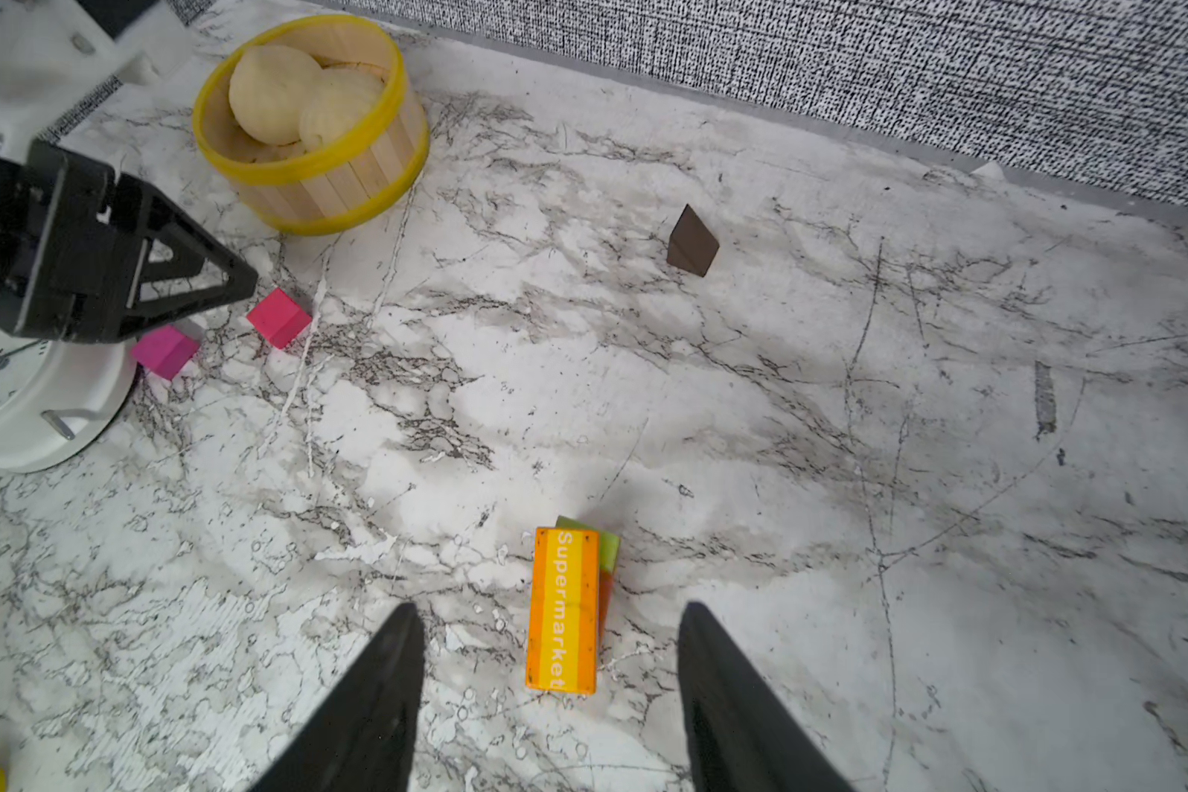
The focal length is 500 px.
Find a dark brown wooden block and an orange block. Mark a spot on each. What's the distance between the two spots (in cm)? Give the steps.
Dark brown wooden block: pixel (694, 245), depth ≈ 33.2 cm
Orange block: pixel (565, 555), depth ≈ 21.6 cm
Gap across the image ≈ 17.3 cm
Depth gap = 33.2 - 21.6 = 11.6 cm
Total distance = √(gap across the image² + depth gap²) = √(17.3² + 11.6²) = 20.8 cm
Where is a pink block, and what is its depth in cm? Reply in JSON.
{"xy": [277, 316], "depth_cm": 34.8}
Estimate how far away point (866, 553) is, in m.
0.256
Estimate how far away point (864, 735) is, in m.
0.226
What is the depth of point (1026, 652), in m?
0.231
